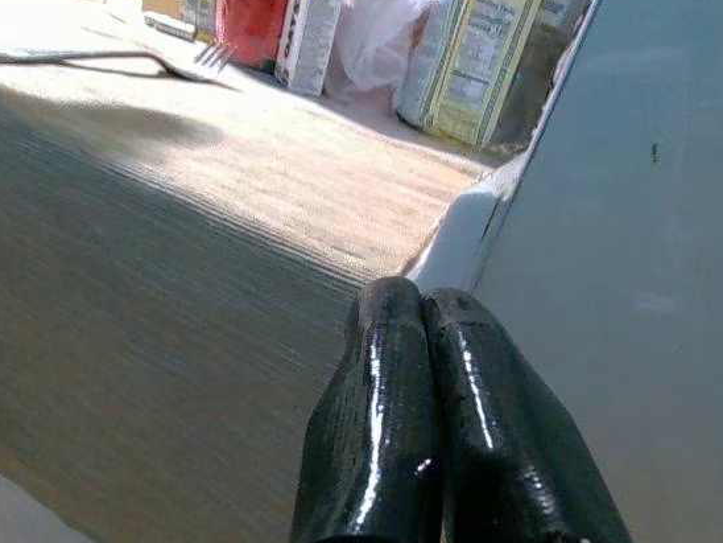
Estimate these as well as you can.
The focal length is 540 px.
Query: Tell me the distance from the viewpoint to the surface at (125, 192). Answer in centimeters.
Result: 16.9 centimeters.
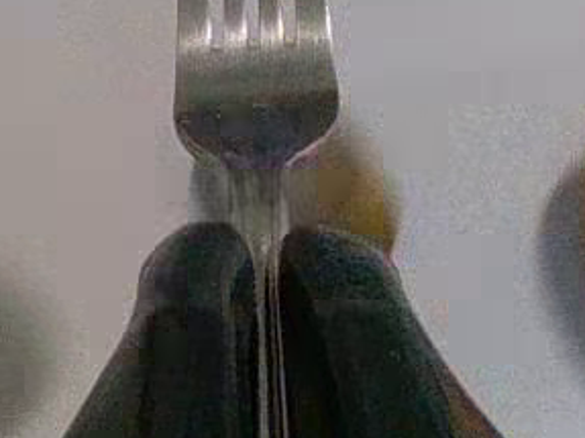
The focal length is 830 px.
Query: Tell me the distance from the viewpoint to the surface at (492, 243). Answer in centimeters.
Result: 20.9 centimeters.
